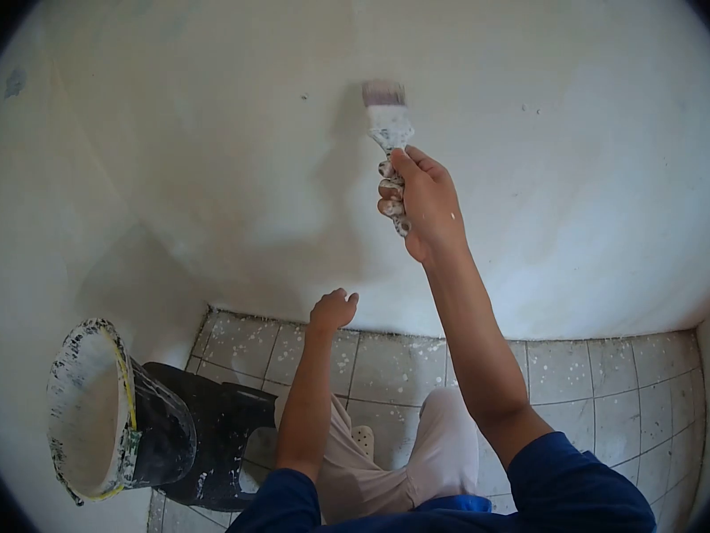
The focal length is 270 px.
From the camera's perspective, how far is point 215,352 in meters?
0.936

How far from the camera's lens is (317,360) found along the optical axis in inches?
14.69

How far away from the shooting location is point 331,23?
25.6 cm

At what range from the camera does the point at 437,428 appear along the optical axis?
0.514 metres

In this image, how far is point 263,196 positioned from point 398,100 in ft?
1.065

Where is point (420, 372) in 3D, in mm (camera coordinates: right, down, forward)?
(213, 347, 823)

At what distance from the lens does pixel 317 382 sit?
360 mm

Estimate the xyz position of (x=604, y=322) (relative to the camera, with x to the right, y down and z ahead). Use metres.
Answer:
(0.937, 0.217, 0.688)

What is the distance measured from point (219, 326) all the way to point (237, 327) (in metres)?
0.096

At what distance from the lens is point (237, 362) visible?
90.2 cm

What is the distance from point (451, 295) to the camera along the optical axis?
0.244 meters

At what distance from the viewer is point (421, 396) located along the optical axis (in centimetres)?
78.2

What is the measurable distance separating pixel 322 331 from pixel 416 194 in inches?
10.55

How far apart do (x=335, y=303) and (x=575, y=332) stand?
0.903m

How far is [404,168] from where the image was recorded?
0.802 ft

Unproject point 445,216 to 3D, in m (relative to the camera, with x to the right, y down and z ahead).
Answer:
(0.076, -0.043, 0.220)

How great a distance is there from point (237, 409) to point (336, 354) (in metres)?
0.473
